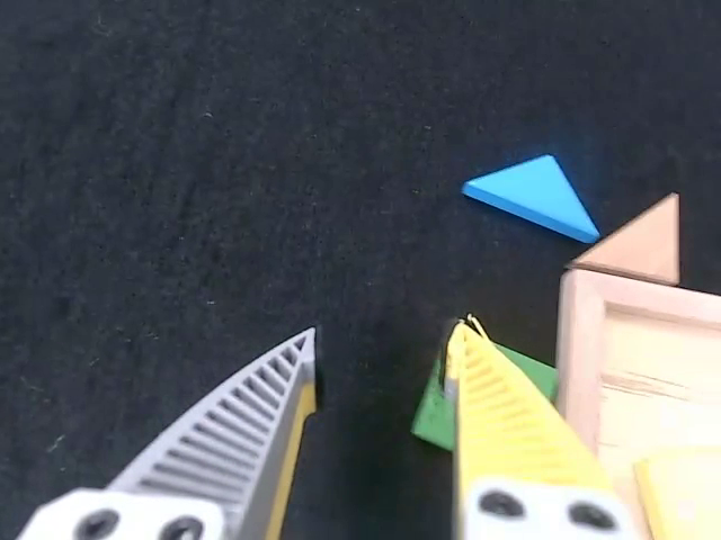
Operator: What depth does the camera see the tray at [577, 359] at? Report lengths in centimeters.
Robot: The camera is 16.0cm from the tray at [577, 359].
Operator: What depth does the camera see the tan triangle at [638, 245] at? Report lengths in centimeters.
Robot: The camera is 17.0cm from the tan triangle at [638, 245].
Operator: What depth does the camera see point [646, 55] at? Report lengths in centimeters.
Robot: The camera is 20.3cm from point [646, 55].
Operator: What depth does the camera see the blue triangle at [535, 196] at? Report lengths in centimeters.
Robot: The camera is 17.3cm from the blue triangle at [535, 196].
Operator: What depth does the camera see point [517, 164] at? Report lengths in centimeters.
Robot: The camera is 18.4cm from point [517, 164].
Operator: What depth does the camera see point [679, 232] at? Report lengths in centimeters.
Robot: The camera is 18.0cm from point [679, 232].
